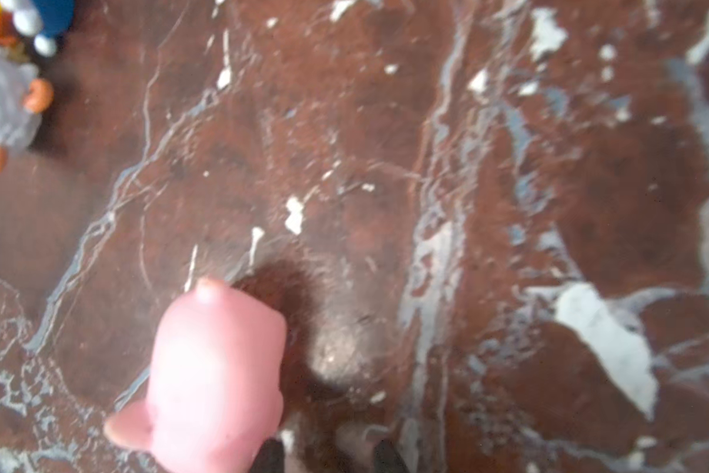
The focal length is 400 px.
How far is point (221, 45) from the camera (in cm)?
10.9
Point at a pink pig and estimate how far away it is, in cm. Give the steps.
Location: (205, 417)
Edge pixels: (152, 354), (278, 421)
Span in pixels = √((278 − 152)² + (421 − 354)²) = 143 px
Real span ≈ 3.2 cm
Distance from the camera = focal length × real span / span in pixels = 400 × 3.2 / 143 = 9.0 cm
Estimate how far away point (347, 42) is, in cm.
9.8
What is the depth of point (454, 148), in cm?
9.0
